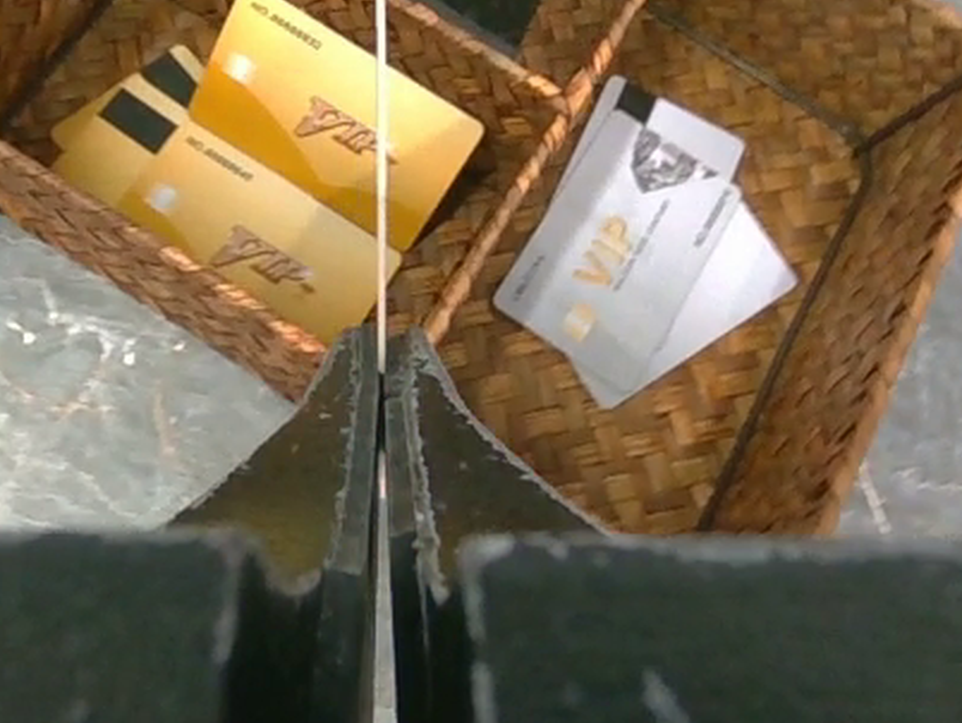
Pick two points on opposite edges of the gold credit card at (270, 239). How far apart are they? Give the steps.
Physical span ≈ 8.5 cm
Opposite edges: (151, 163), (372, 305)
Apparent span = √((372 - 151)² + (305 - 163)²) = 263 px
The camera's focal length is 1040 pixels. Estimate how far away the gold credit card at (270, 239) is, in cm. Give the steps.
Depth = focal length × physical span / apparent span = 1040 × 8.5 / 263 = 33.6 cm
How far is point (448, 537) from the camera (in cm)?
7.6
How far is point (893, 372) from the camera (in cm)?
26.8
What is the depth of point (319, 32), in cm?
31.1
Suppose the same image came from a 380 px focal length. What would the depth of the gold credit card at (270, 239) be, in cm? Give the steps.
Depth = focal length × physical span / apparent span = 380 × 8.5 / 263 = 12.3 cm
